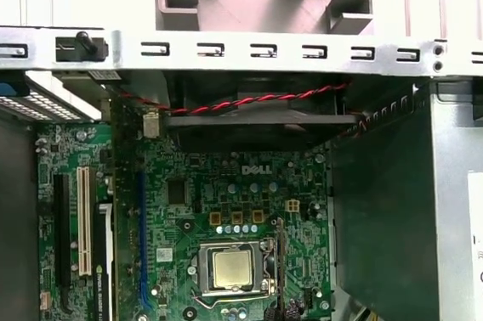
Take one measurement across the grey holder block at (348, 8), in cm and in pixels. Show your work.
Actual size: about 4.1 cm
Endpoints: (326, 8), (372, 8)
Size in pixels = 372 - 326 = 46 px
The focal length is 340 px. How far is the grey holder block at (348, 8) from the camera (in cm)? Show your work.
Depth = focal length * actual size / size in pixels = 340 * 4.1 / 46 = 30.3 cm
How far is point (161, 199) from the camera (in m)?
0.29
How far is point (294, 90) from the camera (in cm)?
15.8
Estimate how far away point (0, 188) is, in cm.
23.2
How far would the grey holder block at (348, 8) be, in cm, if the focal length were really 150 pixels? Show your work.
Depth = focal length * actual size / size in pixels = 150 * 4.1 / 46 = 13.4 cm
